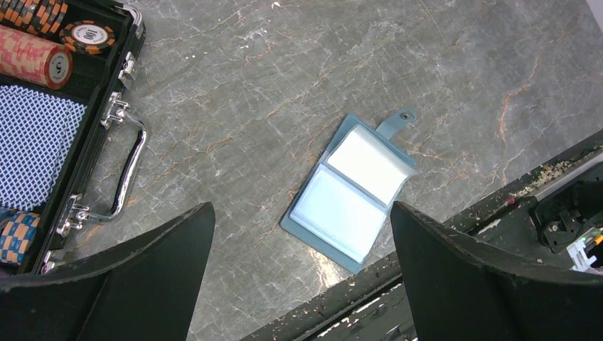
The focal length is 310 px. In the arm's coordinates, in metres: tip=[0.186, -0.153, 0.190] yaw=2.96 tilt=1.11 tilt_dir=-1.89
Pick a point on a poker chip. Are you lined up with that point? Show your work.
Poker chip: at (87, 35)
Going straight down, the gripper lands at: (257, 225)
Gap right in the picture ≈ -0.165 m
Gap up in the picture ≈ 0.168 m
Picture right, in the arm's axes = (cos(yaw), sin(yaw)) = (cos(2.96), sin(2.96)) = (-0.984, 0.181)
Picture up, in the arm's axes = (-sin(yaw), cos(yaw)) = (-0.181, -0.984)
Move = gap right * picture right + gap up * picture up = -0.165 * (-0.984, 0.181) + 0.168 * (-0.181, -0.984) = (0.132, -0.195) m
New position = tip + move = (0.186, -0.153) + (0.132, -0.195) = (0.318, -0.348) m
Length of the move = sqrt(0.132^2 + (-0.195)^2) = 0.235 m
Lined up (within 0.02 m)? 0.235 >= 0.02, so no
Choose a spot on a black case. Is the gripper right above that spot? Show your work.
Black case: at (103, 76)
Going straight down, the gripper lands at: (257, 225)
Gap right in the picture ≈ -0.145 m
Gap up in the picture ≈ 0.127 m
Picture right, in the arm's axes = (cos(yaw), sin(yaw)) = (cos(2.96), sin(2.96)) = (-0.984, 0.181)
Picture up, in the arm's axes = (-sin(yaw), cos(yaw)) = (-0.181, -0.984)
Move = gap right * picture right + gap up * picture up = -0.145 * (-0.984, 0.181) + 0.127 * (-0.181, -0.984) = (0.120, -0.151) m
New position = tip + move = (0.186, -0.153) + (0.120, -0.151) = (0.306, -0.304) m
Length of the move = sqrt(0.120^2 + (-0.151)^2) = 0.193 m
Lined up (within 0.02 m)? 0.193 >= 0.02, so no
